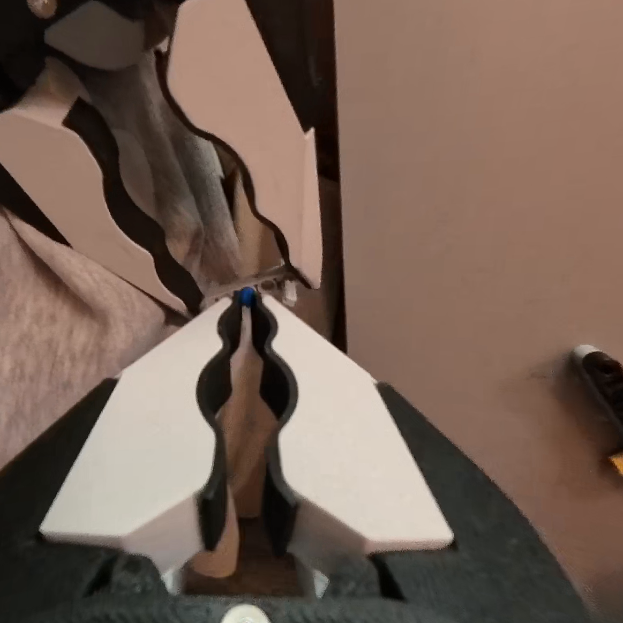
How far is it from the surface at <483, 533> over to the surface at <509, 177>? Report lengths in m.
0.127 m
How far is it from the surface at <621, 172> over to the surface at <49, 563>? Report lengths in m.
0.183 m
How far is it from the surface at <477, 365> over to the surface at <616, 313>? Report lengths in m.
0.046 m
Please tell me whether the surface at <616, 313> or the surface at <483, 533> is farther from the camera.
the surface at <616, 313>
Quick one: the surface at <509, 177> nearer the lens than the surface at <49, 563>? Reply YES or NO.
NO
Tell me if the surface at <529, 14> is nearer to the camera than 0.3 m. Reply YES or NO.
YES
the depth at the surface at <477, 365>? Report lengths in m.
0.174 m
